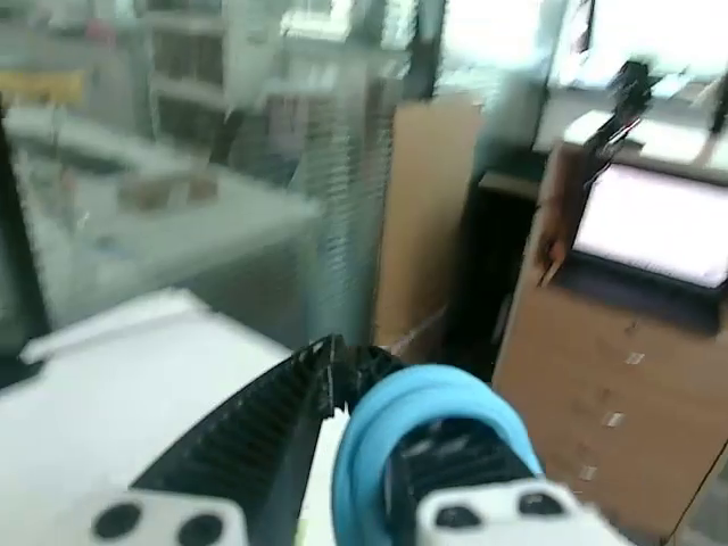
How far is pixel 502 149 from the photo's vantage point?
5.197 feet

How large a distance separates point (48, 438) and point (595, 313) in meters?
1.00

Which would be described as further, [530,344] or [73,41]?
[530,344]

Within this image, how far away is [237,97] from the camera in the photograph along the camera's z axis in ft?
2.59

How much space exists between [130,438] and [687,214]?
3.625 ft

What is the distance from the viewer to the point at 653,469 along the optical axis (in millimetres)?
1144

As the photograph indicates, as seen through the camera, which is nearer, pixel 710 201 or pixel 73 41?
pixel 73 41

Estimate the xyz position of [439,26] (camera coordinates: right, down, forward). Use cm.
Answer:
(17.9, -53.4, 114.8)

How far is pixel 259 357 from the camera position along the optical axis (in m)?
0.73

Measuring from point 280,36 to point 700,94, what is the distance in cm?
150.9

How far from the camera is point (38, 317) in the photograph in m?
0.68

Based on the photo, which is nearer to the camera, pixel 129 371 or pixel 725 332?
pixel 129 371

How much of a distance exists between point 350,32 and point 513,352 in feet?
2.60

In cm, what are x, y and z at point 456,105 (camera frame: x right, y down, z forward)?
(24.2, -40.1, 127.8)

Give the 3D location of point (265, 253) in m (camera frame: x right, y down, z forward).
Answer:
(-0.177, -0.026, 0.968)

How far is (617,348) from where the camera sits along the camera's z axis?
1.10 metres

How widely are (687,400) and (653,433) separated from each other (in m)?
0.11

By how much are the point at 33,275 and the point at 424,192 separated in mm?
883

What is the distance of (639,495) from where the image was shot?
1180mm

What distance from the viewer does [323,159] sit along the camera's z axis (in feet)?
3.22

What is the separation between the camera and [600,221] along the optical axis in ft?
3.83
